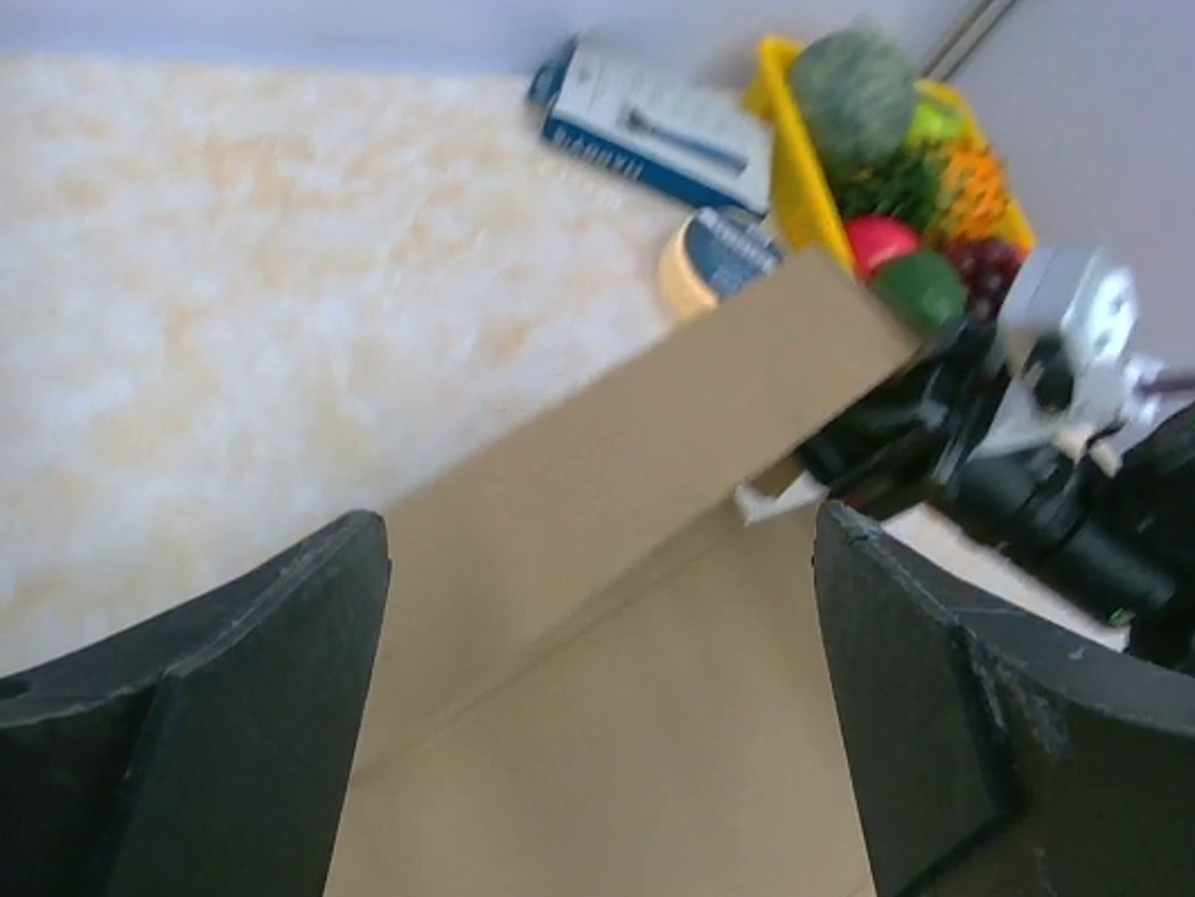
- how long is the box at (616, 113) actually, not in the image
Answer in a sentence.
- That's around 8.2 in.
